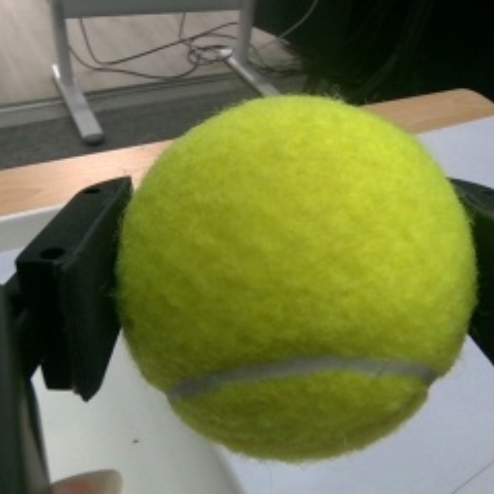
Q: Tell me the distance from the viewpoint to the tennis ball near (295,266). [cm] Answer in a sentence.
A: The tennis ball near (295,266) has a depth from the camera of 5.2 centimetres.
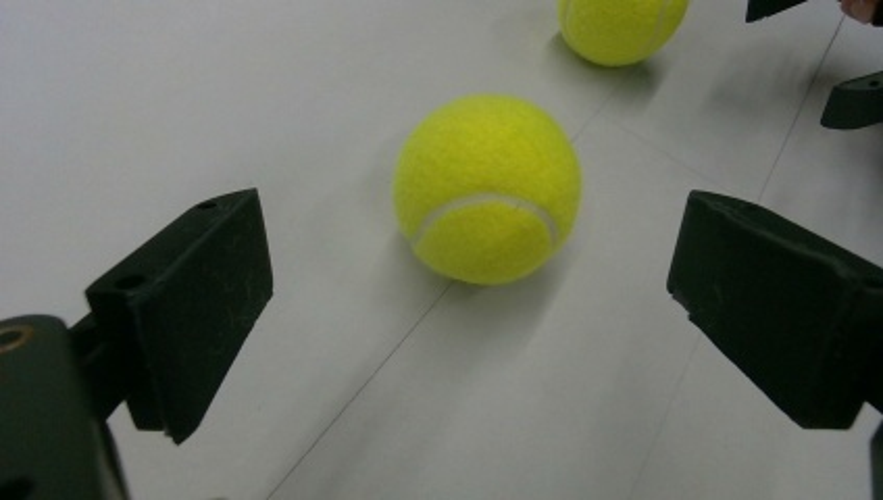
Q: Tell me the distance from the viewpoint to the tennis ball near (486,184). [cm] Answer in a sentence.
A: The tennis ball near (486,184) has a depth from the camera of 13.2 centimetres.
